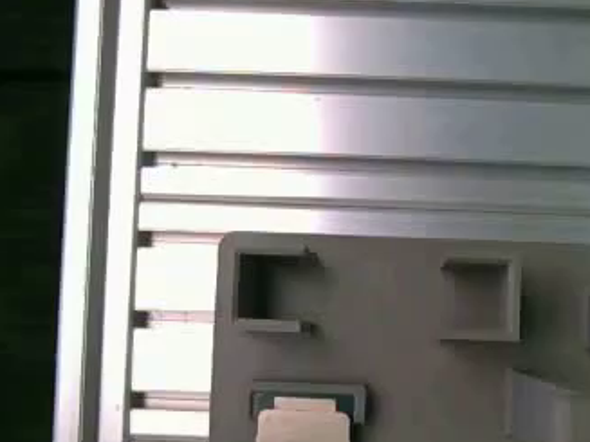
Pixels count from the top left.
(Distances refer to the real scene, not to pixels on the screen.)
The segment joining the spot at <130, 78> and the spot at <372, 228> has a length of 6 in.
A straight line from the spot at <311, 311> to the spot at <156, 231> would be 3 in long.
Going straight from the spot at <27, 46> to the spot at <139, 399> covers 43 in.
